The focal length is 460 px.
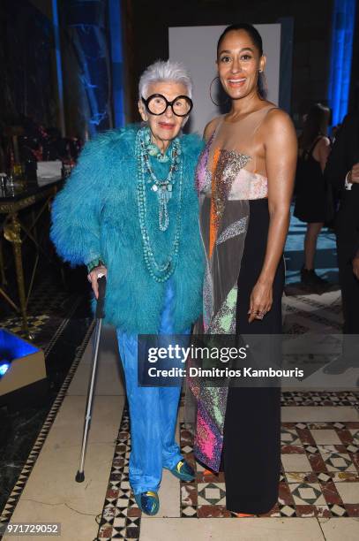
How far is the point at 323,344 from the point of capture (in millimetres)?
3656

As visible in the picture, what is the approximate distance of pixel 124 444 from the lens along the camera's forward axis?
247cm

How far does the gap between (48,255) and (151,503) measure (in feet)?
14.1

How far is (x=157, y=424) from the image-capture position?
1957 mm

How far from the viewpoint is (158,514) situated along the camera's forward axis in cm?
200

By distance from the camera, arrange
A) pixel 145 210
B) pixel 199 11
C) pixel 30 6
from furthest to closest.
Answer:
pixel 199 11
pixel 30 6
pixel 145 210

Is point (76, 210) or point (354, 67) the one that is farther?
point (354, 67)

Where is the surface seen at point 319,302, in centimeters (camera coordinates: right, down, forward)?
(140, 32, 460)

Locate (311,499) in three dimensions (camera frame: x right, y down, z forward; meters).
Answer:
(0.60, 1.03, 2.07)

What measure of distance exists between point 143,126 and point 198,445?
1.41 meters

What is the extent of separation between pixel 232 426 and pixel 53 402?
1401 millimetres

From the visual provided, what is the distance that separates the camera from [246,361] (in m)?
1.92

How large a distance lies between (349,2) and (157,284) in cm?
1239

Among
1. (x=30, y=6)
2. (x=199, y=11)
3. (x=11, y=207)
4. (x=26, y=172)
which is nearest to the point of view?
(x=11, y=207)

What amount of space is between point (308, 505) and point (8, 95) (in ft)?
18.3

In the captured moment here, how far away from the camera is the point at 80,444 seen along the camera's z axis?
8.11 feet

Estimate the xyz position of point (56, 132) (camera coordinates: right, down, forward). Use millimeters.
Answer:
(-1881, -2118, 7059)

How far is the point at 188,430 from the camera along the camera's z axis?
2.57 m

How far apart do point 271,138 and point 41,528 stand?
1789mm

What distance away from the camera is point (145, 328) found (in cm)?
186

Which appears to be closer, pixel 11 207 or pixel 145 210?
pixel 145 210

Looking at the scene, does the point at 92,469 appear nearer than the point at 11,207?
Yes

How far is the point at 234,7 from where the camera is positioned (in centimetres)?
980
